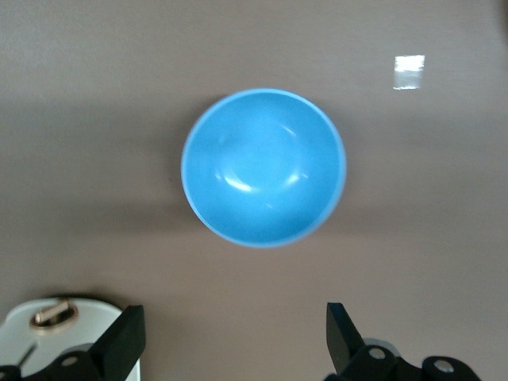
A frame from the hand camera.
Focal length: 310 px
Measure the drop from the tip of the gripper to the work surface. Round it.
16 centimetres
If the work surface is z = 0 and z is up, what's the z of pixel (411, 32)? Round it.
0 centimetres
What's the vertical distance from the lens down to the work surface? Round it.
30 centimetres
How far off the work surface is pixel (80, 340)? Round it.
6 centimetres
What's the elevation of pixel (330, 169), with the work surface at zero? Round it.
4 centimetres
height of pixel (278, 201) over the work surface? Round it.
2 centimetres
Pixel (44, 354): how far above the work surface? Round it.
8 centimetres
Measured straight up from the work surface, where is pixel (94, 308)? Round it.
2 centimetres
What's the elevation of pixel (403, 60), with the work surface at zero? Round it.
0 centimetres
